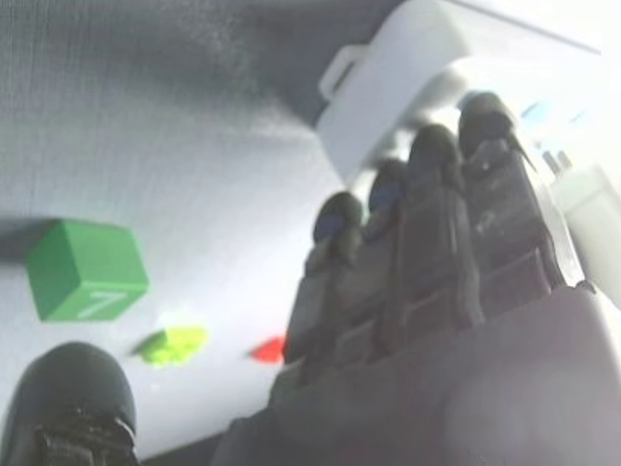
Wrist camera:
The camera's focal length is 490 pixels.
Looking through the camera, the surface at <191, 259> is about 23.9 centimetres away.
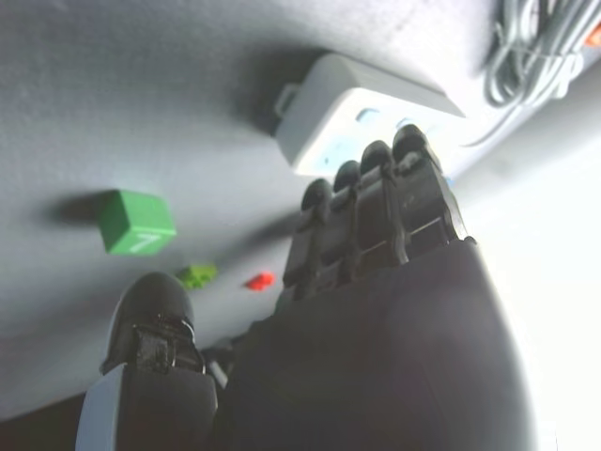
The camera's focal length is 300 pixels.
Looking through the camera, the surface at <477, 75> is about 24.6 centimetres away.
